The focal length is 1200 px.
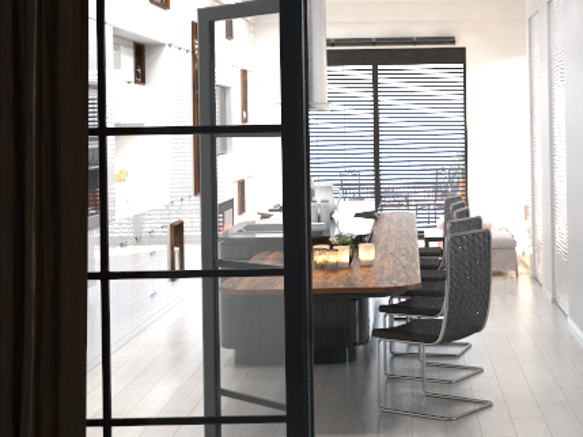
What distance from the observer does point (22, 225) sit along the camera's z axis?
13.5ft

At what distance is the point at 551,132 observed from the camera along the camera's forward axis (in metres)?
10.6

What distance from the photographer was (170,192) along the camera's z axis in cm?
438

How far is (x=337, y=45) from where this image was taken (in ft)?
54.8

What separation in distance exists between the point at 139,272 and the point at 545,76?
7.12 meters

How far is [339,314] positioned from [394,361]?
539mm

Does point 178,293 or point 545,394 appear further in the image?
point 545,394

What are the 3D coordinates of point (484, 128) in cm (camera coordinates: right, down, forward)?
(269, -125, 1663)

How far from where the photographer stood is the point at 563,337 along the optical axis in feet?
29.5

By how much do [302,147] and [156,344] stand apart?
0.87 m

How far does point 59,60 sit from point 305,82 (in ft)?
2.78

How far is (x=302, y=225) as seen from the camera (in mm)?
4324

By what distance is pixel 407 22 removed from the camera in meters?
16.6

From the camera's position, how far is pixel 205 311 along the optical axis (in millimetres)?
4396

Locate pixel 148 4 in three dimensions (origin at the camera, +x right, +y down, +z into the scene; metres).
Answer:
(-0.51, -0.77, 4.33)

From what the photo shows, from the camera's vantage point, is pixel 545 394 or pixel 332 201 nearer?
pixel 545 394

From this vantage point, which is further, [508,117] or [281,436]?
[508,117]

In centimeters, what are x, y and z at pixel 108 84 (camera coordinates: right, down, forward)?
(-65, -48, 437)

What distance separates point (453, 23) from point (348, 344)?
9293 millimetres

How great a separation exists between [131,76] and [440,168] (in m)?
12.9

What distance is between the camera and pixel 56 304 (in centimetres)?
409

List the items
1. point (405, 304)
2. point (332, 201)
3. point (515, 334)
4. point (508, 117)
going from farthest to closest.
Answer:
1. point (508, 117)
2. point (332, 201)
3. point (515, 334)
4. point (405, 304)

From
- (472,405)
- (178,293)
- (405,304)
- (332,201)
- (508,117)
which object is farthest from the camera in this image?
(508,117)
